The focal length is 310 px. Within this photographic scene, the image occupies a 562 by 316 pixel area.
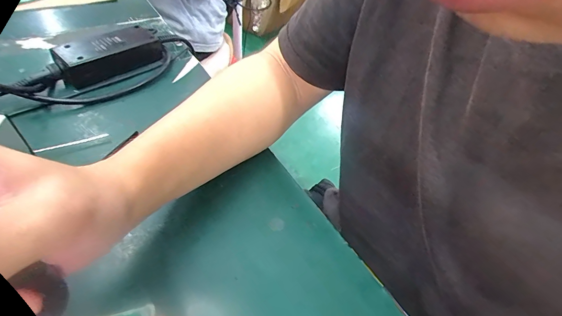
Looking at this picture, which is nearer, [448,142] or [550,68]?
[550,68]

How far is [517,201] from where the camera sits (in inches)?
7.58

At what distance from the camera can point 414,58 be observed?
24.6 cm

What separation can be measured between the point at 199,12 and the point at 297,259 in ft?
2.365

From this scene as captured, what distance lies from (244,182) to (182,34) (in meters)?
0.620

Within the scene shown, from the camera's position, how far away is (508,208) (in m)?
0.198

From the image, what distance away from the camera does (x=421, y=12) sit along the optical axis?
22.8 centimetres

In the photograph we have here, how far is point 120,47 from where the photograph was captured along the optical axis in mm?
387

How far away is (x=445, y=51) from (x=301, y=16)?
0.476 feet

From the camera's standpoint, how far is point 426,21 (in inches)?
9.02

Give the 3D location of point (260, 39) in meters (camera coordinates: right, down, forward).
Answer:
(-0.113, -0.655, 1.743)

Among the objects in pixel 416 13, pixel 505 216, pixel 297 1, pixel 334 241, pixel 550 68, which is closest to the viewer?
pixel 550 68

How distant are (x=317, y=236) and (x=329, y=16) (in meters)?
0.192

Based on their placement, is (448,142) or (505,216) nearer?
(505,216)

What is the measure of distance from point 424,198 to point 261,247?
142mm

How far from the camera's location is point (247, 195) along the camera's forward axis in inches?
11.44

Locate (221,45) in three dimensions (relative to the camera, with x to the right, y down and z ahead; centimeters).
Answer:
(-17.2, -32.5, 90.5)

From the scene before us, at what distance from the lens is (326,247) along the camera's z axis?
264mm

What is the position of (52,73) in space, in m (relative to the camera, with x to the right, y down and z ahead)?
(-0.262, -0.096, 0.360)

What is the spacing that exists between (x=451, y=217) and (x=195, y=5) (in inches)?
29.55

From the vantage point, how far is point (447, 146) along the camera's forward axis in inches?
9.23

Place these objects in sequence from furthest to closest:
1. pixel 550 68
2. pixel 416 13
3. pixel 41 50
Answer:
pixel 41 50, pixel 416 13, pixel 550 68

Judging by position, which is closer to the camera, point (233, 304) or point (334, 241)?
point (233, 304)
